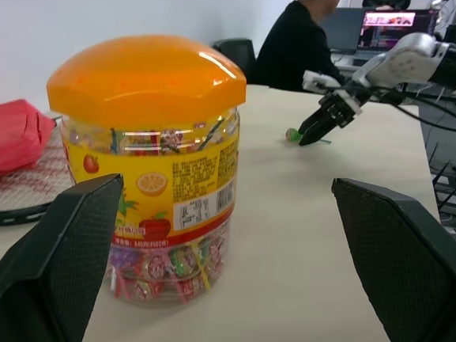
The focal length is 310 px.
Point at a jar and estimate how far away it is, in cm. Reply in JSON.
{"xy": [148, 104], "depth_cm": 16.9}
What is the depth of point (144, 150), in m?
0.18
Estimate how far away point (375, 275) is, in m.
0.08
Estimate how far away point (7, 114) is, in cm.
58.9
